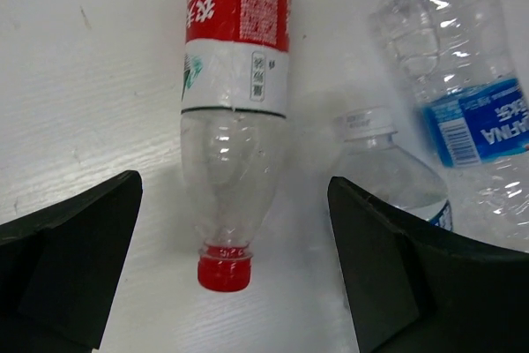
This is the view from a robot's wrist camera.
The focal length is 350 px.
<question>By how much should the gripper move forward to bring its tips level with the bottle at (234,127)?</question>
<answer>That'd be 40mm.</answer>
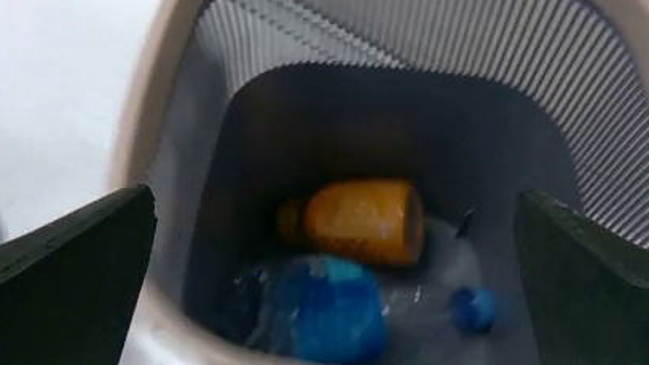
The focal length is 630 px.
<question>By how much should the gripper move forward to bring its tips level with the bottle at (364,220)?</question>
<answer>That'd be 181mm.</answer>
